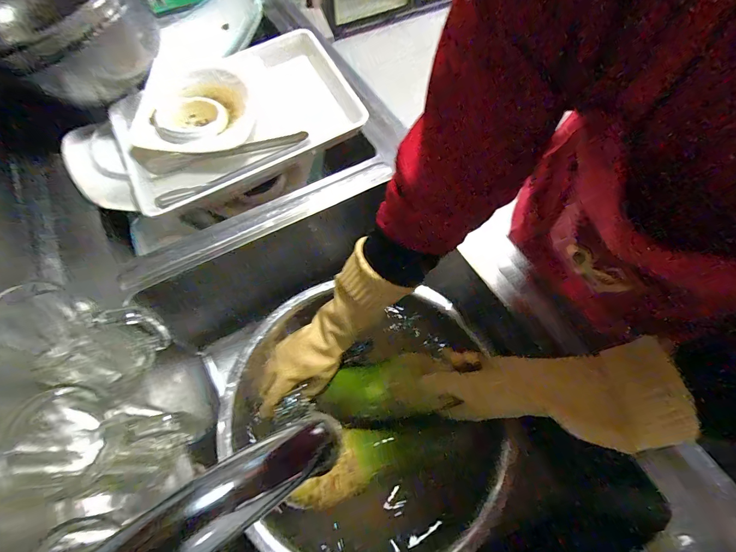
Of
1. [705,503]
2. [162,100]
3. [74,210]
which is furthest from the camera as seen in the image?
[74,210]

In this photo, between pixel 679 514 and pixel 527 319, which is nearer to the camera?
pixel 679 514

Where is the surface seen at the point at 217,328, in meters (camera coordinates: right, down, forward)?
(-0.245, 0.086, 0.577)

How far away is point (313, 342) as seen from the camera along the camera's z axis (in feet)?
1.568

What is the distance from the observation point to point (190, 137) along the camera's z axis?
0.515 m

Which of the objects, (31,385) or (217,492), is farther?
(31,385)

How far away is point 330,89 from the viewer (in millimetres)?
648

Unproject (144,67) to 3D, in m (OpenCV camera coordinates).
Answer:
(-0.347, -0.324, 0.548)

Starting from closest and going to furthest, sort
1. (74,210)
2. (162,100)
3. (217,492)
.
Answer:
1. (217,492)
2. (162,100)
3. (74,210)

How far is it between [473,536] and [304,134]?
1.873ft

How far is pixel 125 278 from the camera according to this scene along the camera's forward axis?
0.450 meters

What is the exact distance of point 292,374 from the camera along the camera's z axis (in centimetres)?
47.9

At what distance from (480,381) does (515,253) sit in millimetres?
201

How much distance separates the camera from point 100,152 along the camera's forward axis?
20.96 inches

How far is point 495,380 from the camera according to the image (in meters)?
0.389

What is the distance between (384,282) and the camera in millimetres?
393

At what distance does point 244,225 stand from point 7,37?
1.586 feet

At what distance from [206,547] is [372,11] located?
7.638ft

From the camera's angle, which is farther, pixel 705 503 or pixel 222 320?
pixel 222 320

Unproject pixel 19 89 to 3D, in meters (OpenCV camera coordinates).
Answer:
(-0.466, -0.250, 0.472)

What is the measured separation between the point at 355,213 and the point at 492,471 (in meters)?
0.401

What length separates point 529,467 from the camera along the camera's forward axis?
435mm

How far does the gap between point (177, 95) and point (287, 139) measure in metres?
0.198
